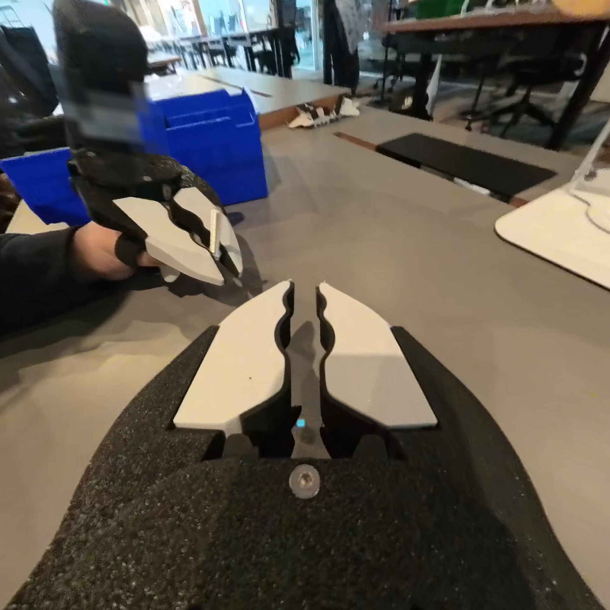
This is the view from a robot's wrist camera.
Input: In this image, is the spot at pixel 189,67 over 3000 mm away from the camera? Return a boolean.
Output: True
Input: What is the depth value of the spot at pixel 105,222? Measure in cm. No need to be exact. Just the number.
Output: 17
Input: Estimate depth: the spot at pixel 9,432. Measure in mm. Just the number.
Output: 179
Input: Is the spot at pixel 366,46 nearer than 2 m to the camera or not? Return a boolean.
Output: False
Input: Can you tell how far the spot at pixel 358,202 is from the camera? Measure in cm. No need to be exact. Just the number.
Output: 34
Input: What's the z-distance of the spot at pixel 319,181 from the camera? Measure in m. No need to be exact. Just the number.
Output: 0.39
